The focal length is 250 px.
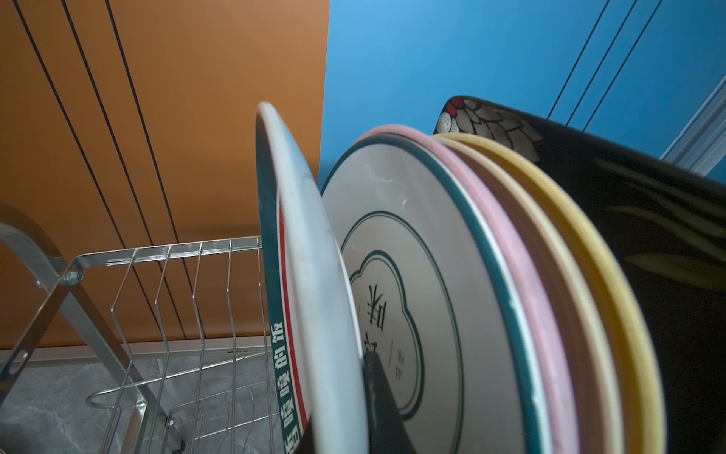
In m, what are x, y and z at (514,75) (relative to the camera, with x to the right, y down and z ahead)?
(0.206, -0.173, 0.326)

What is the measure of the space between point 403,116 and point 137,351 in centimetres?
59.8

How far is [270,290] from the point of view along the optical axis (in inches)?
7.23

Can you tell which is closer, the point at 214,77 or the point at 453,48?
the point at 214,77

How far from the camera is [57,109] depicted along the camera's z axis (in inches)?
10.72

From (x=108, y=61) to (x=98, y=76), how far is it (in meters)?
0.02

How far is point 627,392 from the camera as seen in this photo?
0.07 metres

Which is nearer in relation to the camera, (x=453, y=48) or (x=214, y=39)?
(x=214, y=39)

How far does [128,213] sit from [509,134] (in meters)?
0.45

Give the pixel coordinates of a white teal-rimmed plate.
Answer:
(310, 252)

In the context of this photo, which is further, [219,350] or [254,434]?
[219,350]

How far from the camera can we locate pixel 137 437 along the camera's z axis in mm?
255

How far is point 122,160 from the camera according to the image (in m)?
0.31

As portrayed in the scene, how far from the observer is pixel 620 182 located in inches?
4.18

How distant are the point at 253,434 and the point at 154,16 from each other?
0.51 metres

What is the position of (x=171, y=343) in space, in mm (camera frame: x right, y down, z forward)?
(-351, 222, 490)

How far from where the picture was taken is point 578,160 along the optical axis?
0.391 ft

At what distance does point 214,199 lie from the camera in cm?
35.5
